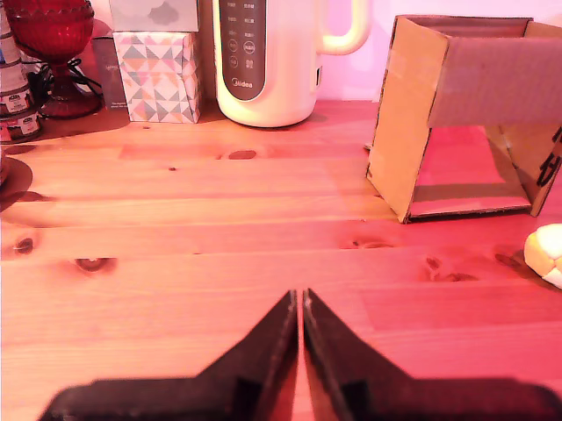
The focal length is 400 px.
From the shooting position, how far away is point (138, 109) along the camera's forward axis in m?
0.590

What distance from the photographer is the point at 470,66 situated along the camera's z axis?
0.321 metres

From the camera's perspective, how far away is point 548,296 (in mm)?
325

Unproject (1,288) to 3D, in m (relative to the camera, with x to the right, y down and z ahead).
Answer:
(-0.224, 0.059, 0.315)

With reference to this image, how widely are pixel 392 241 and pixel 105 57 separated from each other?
490 mm

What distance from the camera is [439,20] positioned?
1.317 feet

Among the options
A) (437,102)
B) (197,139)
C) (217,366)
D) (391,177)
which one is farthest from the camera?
(197,139)

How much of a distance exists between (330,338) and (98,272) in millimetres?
293

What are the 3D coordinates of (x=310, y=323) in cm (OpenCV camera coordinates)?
(0.7, 2.8, 10.3)

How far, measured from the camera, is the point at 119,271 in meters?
0.334

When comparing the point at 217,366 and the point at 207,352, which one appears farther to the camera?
the point at 207,352

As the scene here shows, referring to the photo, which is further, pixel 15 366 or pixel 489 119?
pixel 489 119

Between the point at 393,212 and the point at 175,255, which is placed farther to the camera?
the point at 393,212

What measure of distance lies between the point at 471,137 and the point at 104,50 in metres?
0.511

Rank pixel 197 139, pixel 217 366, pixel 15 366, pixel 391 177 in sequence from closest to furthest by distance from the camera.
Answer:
pixel 217 366 → pixel 15 366 → pixel 391 177 → pixel 197 139

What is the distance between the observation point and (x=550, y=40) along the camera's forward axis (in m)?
0.321

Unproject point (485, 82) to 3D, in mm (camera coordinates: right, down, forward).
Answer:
(168, -109, 332)

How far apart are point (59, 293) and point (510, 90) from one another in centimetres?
40.6

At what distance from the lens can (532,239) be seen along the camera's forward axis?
34.5 centimetres

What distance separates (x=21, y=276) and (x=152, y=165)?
0.207m

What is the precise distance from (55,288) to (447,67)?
358mm

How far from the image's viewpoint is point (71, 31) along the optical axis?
524mm

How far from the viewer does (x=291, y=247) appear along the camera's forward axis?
14.47 inches
